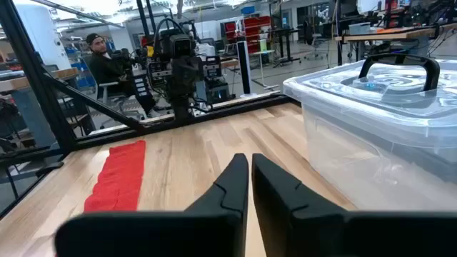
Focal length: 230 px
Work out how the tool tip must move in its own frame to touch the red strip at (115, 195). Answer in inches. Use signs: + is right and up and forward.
-8.8, -8.6, 10.5
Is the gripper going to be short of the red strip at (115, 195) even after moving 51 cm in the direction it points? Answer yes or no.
no
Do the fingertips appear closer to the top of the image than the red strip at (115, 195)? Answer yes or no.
yes
